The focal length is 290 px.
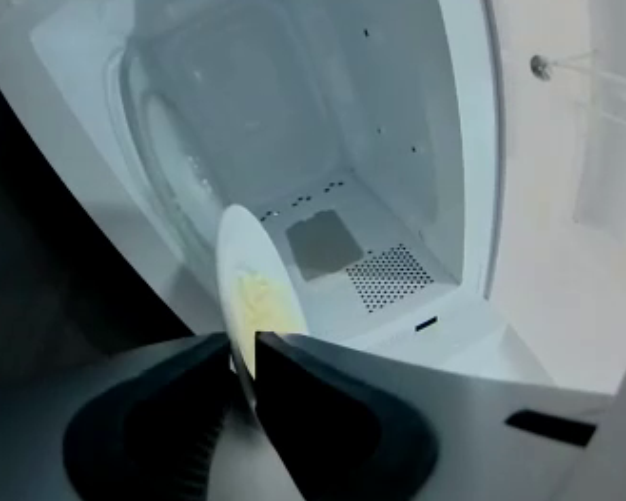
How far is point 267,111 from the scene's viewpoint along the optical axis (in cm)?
35.6

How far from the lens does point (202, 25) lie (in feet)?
0.873

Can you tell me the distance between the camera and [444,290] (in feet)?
0.861

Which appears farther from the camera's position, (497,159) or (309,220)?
(309,220)

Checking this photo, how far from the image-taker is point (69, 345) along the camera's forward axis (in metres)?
0.107

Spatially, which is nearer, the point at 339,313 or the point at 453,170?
the point at 453,170

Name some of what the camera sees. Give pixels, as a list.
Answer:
- plate [252,290]

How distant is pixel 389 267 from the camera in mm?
298

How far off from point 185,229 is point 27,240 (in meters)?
0.098

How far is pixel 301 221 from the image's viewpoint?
1.287 feet

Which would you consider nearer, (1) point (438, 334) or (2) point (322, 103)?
(1) point (438, 334)

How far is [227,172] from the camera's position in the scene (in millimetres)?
388

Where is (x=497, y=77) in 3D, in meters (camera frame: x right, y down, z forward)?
(0.110, -0.091, 0.138)

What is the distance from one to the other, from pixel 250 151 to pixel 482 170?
0.981ft

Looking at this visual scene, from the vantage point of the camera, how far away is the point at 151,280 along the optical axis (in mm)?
166

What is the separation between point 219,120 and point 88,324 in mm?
308

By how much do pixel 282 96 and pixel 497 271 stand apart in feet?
1.050

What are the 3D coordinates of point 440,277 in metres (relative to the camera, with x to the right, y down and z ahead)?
(0.118, 0.026, 0.271)
